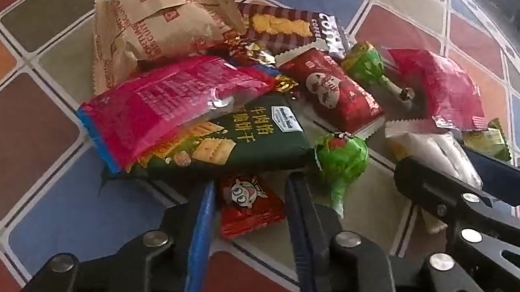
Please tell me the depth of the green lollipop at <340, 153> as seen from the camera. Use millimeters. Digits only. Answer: 125
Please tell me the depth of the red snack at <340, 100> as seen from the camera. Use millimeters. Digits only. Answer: 149
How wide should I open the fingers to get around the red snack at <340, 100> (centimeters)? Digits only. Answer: 2.4
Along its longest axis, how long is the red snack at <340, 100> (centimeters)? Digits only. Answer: 5.1
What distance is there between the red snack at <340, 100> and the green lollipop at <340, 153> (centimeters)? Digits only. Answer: 3.3
